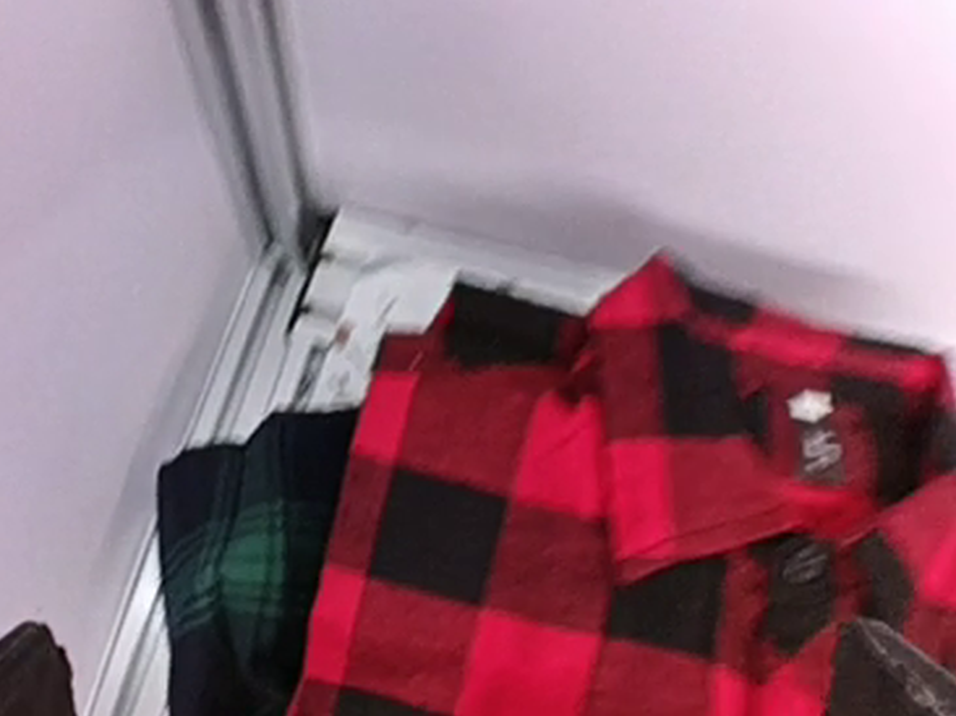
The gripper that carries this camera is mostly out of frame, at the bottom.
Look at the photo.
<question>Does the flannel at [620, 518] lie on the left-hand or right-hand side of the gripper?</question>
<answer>right</answer>
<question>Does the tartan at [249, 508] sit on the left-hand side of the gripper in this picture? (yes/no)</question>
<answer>yes</answer>
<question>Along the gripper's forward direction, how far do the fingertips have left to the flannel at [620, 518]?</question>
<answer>13.0 cm</answer>
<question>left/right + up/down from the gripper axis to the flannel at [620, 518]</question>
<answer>right 5.1 cm, down 9.9 cm</answer>
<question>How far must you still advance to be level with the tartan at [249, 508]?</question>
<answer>15.8 cm</answer>
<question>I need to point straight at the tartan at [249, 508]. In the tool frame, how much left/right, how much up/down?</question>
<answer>left 6.8 cm, down 12.2 cm</answer>
